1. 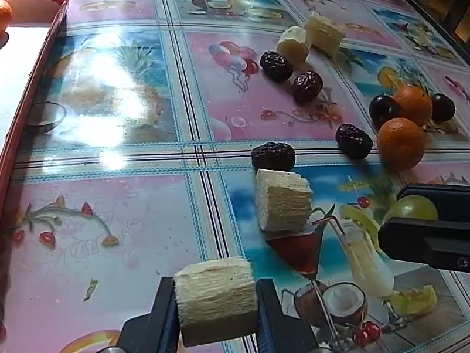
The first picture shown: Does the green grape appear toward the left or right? right
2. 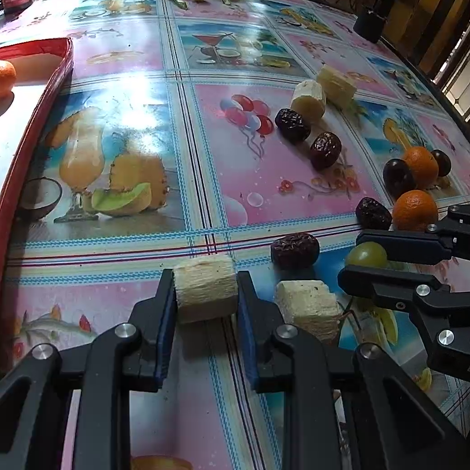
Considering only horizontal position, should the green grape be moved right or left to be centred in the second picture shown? left
